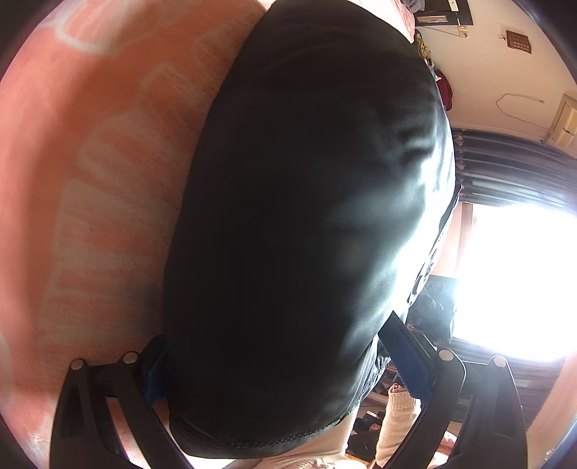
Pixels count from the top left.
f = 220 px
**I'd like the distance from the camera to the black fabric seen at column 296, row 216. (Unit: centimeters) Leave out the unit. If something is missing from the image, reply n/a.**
6.5

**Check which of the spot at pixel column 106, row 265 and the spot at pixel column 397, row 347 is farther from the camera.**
spot at pixel column 397, row 347

